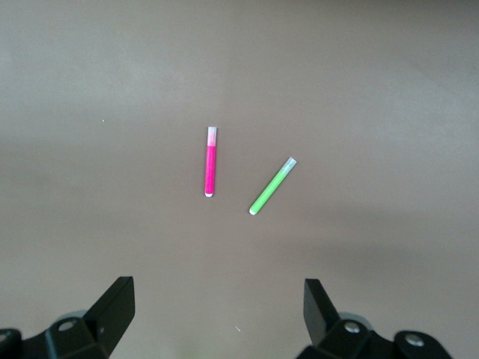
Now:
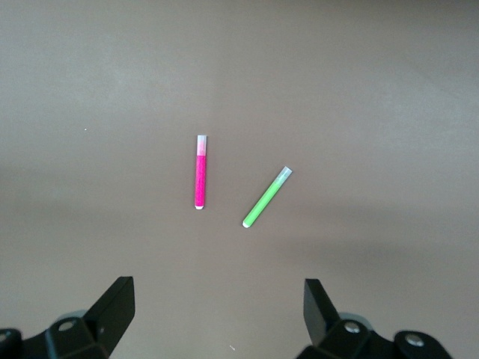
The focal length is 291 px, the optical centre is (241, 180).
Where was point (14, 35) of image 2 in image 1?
[39, 32]
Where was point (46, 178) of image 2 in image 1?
[66, 166]
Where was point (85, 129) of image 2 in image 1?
[103, 120]
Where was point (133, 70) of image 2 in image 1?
[149, 65]
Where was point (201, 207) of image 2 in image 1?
[211, 195]
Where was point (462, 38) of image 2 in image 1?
[460, 37]
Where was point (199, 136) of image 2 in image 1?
[210, 128]
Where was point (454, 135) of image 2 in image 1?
[451, 129]
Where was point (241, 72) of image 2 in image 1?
[250, 68]
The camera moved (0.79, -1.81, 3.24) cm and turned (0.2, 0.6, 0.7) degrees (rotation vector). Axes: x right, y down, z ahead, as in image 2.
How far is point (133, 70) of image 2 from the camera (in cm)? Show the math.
In image 1: (149, 65)
Lens distortion: small
Corrected for the turn = (149, 65) rotated by (-0.2, -0.6, -0.7) degrees = (144, 67)
Disparity in x = 144 - 133 = 11 px
Pixels from centre = 144 - 241 = -97 px
Depth = (focal length * move right - pixels from centre * move ahead) / disparity = (291 * 0.79 - (-97) * 3.24) / 11 = (229.89 - (-314.28)) / 11 = 544.17 / 11 = 49.5 cm
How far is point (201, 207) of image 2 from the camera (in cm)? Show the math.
In image 1: (211, 195)
Lens distortion: small
Corrected for the turn = (211, 195) rotated by (-0.2, -0.6, -0.7) degrees = (208, 196)
Disparity in y = 196 - 207 = -11 px
Pixels from centre = 196 - 180 = 16 px
Depth = (focal length * move down - pixels from centre * move ahead) / disparity = (291 * (-1.81) - 16 * 3.24) / (-11) = (-526.71 - 51.84) / (-11) = -578.55 / (-11) = 52.6 cm
